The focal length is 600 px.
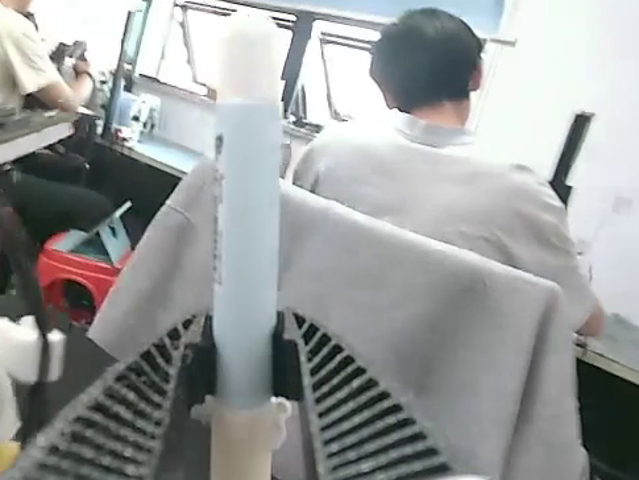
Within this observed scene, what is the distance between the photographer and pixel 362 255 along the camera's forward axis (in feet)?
1.873

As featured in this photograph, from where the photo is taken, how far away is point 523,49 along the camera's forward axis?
1992 millimetres

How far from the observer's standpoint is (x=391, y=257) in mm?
562

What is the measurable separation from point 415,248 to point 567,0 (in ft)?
5.596

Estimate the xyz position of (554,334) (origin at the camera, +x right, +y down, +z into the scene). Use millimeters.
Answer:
(207, 83, 547)

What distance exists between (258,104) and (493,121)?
80.59 inches

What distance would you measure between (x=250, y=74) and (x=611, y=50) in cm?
202.4

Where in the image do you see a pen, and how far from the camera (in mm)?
(248, 215), 121 mm

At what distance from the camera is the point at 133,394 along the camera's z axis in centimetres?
10.0

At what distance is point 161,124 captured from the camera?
2.764m

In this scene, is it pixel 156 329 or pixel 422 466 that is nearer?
pixel 422 466

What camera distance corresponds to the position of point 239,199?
121 millimetres

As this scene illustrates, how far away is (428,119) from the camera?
887 mm

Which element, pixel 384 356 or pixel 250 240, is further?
pixel 384 356

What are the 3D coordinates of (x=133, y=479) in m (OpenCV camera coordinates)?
(-0.026, 0.033, 0.083)

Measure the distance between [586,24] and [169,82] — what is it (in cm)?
177.8

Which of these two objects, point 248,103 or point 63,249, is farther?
point 63,249

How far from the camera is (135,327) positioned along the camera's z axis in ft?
2.120
